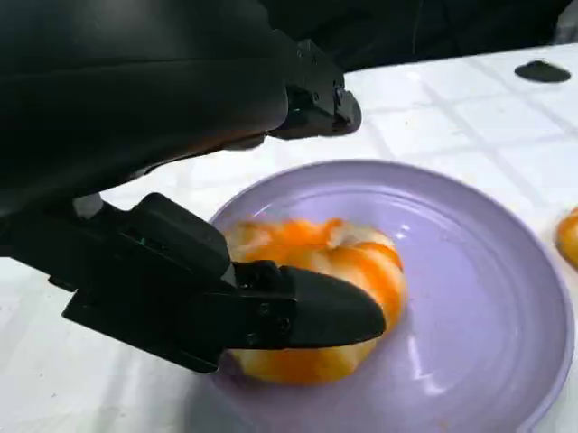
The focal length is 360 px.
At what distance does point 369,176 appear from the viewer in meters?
0.258

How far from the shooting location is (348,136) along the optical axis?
13.77 inches

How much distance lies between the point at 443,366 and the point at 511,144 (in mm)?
239

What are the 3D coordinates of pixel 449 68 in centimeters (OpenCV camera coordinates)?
(20.4, -19.8, 46.4)

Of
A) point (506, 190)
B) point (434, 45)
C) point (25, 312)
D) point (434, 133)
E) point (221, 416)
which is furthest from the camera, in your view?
point (434, 45)

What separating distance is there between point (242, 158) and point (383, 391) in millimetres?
238

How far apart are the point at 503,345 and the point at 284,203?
0.155 meters

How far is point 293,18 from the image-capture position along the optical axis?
0.633 m

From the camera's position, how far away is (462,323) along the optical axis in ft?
0.608

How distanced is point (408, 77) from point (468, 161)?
19.8cm

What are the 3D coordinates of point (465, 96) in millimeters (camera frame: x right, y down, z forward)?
(193, -137, 396)

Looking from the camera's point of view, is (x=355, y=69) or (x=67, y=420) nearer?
(x=67, y=420)

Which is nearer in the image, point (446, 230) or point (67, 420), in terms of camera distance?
point (67, 420)

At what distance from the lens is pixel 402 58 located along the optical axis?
2.249ft

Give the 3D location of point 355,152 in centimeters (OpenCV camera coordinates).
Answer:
(5.7, -6.1, 32.9)

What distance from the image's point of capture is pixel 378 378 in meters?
0.167

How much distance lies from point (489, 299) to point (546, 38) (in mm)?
729

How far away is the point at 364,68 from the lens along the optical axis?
2.252ft

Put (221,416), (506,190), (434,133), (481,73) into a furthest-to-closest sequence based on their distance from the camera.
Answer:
(481,73) → (434,133) → (506,190) → (221,416)

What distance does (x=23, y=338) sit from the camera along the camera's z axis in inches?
8.10

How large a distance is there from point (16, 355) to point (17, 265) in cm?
7.9

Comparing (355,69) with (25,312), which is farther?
(355,69)

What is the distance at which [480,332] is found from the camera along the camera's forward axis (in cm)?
18.1
